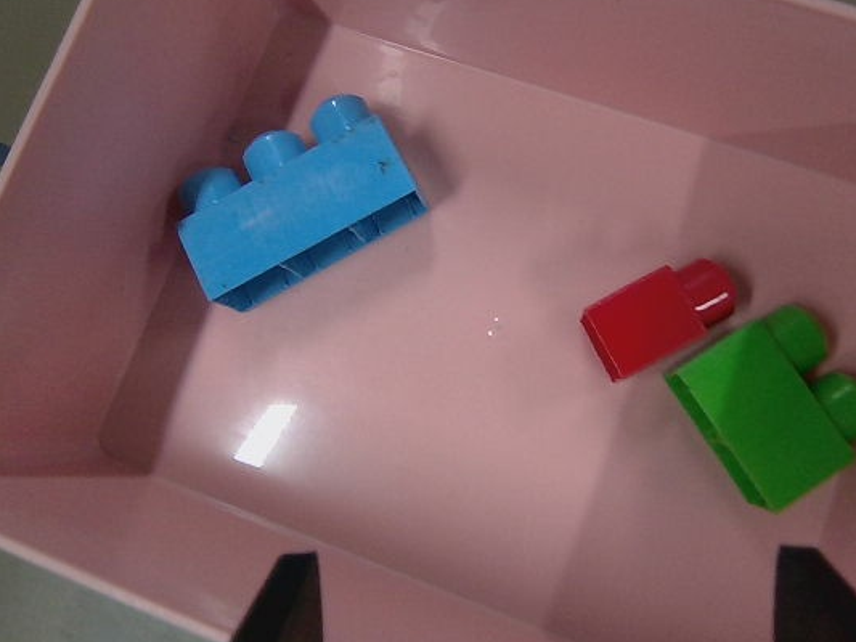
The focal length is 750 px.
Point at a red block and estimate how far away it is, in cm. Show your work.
Position in the image: (657, 313)
Endpoints: (595, 348), (730, 277)
Size in the image = √((730 - 595)² + (348 - 277)²) = 153 px
Real size ≈ 6.5 cm
Depth = focal length × real size / size in the image = 750 × 6.5 / 153 = 31.9 cm
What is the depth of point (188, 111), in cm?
32.1
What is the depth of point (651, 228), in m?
0.345
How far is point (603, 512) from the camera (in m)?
0.338
